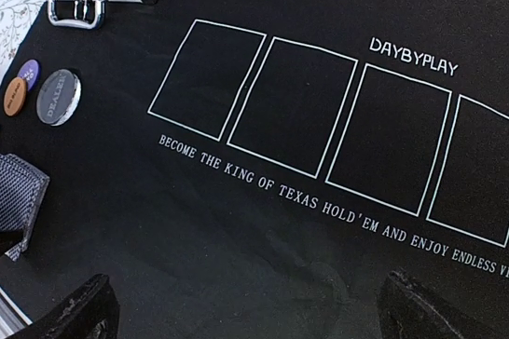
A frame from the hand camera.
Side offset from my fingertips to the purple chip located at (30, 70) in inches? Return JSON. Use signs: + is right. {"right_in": -10.2}
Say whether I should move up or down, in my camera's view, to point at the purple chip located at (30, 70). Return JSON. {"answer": "up"}
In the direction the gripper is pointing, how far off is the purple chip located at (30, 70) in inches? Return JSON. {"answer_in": 10.3}
